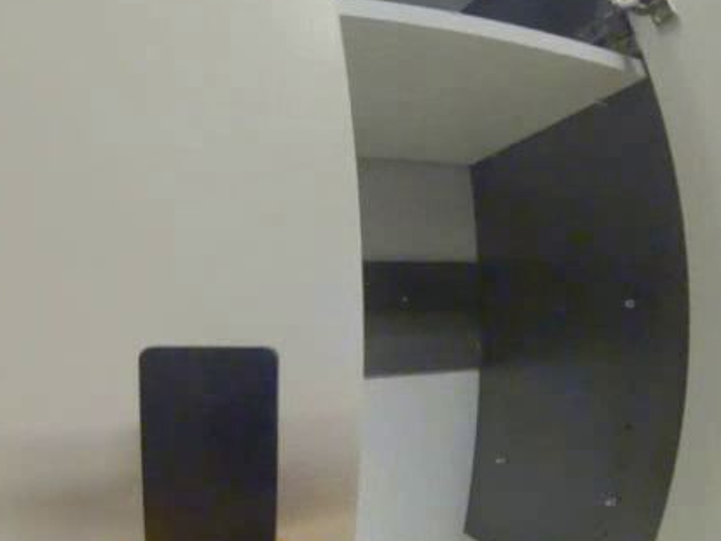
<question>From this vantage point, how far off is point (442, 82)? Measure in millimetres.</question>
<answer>~372 mm</answer>
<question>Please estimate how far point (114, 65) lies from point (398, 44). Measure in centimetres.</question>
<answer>~18.2 cm</answer>
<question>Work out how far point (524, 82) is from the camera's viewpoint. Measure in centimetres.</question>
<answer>~36.9 cm</answer>
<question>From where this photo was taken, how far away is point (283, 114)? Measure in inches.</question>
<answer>~7.8 in</answer>
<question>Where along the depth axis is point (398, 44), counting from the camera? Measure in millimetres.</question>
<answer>~310 mm</answer>
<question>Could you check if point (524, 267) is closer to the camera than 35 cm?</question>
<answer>No</answer>
